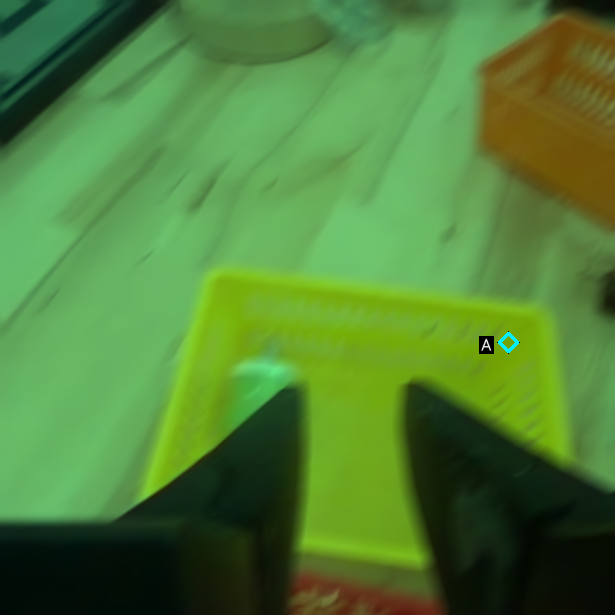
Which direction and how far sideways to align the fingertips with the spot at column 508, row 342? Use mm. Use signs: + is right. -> 81
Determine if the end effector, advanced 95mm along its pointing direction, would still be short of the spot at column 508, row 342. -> yes
